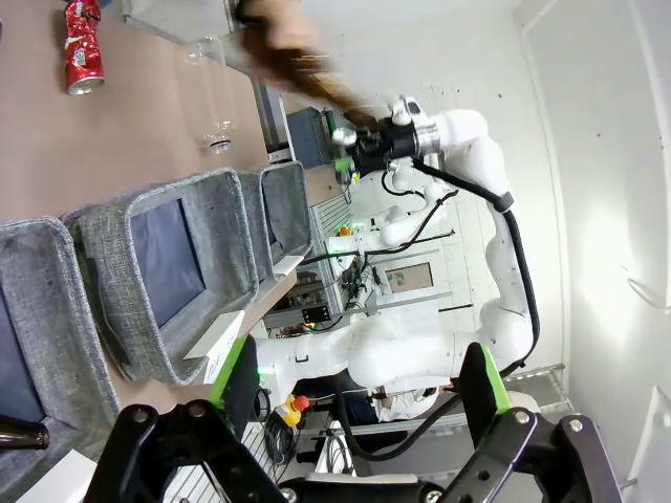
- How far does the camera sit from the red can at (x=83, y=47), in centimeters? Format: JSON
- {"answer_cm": 34.3}
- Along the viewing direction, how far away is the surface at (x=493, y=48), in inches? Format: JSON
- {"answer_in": 98.8}
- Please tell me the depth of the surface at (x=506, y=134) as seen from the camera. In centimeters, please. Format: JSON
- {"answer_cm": 265.3}
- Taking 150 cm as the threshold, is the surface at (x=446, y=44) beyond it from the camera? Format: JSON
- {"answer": true}
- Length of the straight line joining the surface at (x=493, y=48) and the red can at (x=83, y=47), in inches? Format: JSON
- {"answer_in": 118.4}
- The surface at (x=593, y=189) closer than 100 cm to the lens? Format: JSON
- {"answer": false}
